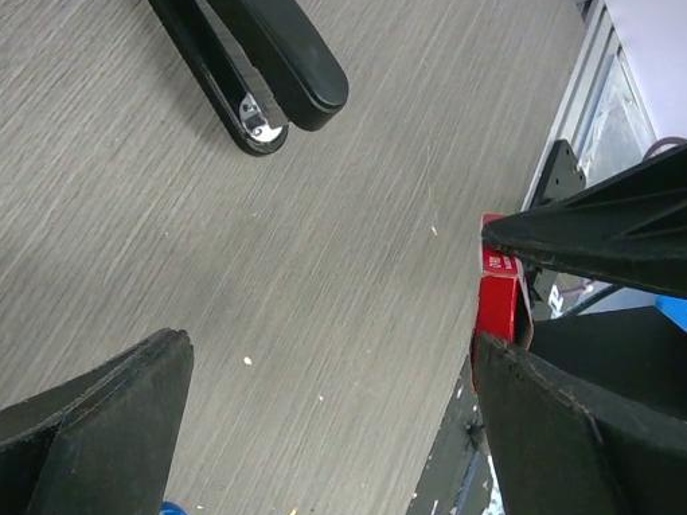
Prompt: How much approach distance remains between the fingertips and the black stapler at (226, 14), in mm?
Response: 159 mm in the pointing direction.

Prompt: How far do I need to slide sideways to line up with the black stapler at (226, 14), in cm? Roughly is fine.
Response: Looks like 5 cm to the left.

